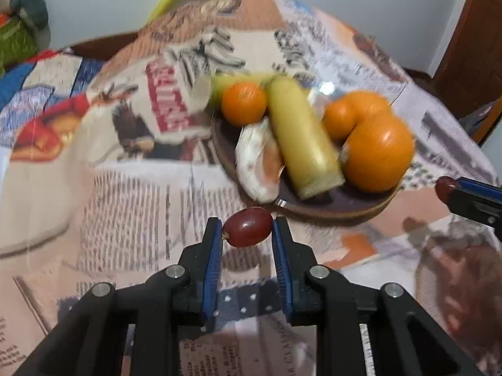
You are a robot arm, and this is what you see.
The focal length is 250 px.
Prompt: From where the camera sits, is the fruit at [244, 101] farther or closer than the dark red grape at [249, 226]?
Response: farther

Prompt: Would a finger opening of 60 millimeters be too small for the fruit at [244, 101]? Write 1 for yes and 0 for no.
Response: 0

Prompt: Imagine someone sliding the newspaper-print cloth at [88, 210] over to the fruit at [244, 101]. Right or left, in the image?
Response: right

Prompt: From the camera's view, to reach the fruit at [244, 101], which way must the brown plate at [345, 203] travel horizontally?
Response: left

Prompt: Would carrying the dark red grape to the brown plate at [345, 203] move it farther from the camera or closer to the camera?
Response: farther

